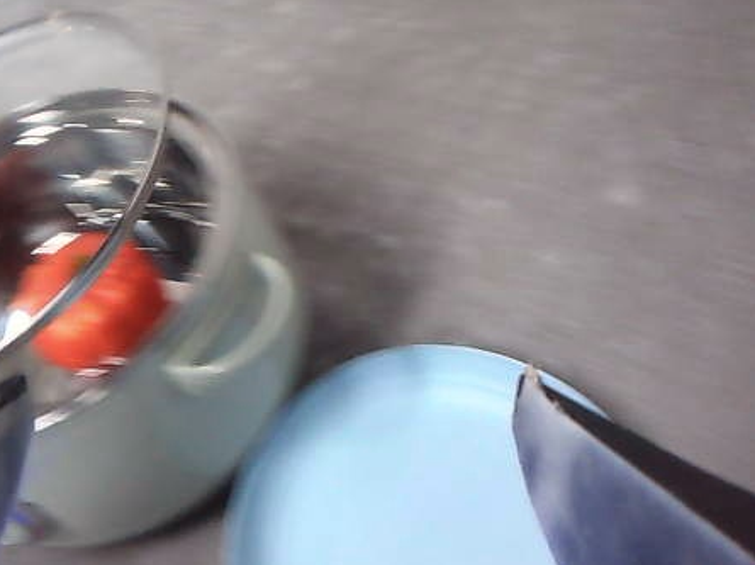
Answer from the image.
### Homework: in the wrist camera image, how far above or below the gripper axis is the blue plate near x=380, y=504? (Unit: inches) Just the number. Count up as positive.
-7.6

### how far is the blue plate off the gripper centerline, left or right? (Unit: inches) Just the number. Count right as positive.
2.2

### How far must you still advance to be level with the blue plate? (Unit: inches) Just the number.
8.0

